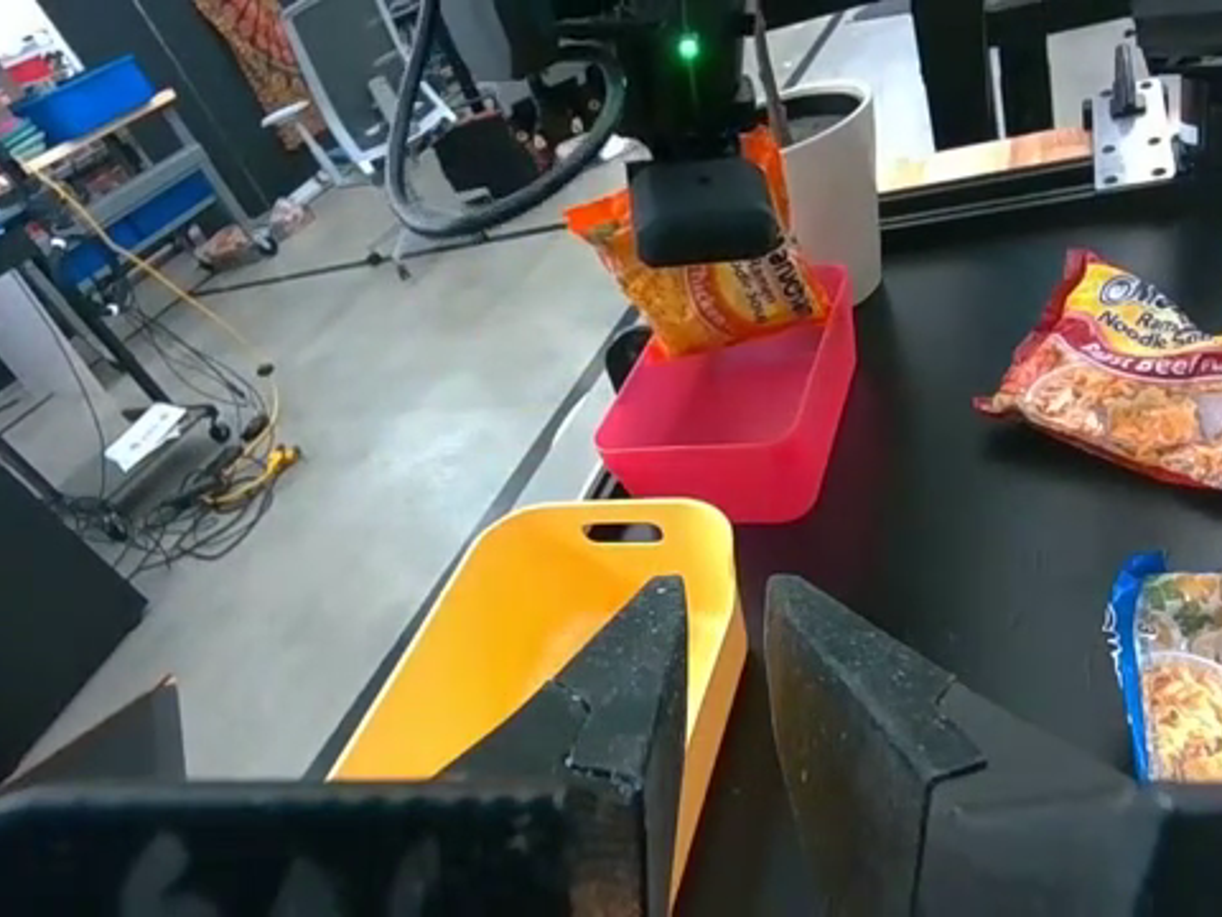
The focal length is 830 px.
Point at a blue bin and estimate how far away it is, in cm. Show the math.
Location: (103, 92)
Edges: (35, 126), (143, 75)
Size in pixels = sqrt((143 - 35)^2 + (126 - 75)^2) = 119 px
Real size ≈ 53.9 cm
Depth = focal length * real size / size in pixels = 830 * 53.9 / 119 = 375.9 cm
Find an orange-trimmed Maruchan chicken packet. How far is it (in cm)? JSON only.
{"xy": [1139, 385], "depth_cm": 39.7}
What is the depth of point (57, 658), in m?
2.070
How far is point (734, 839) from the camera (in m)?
0.340
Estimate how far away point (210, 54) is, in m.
4.432
